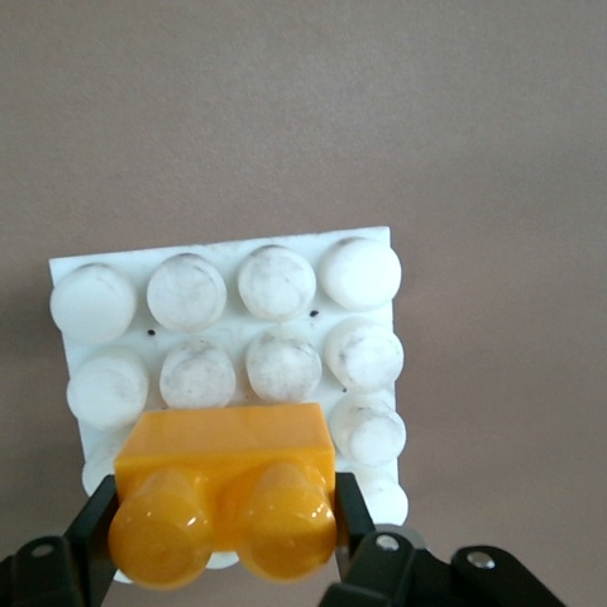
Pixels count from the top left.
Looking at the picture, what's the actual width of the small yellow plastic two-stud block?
57 millimeters

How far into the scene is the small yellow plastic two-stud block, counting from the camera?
136 millimeters

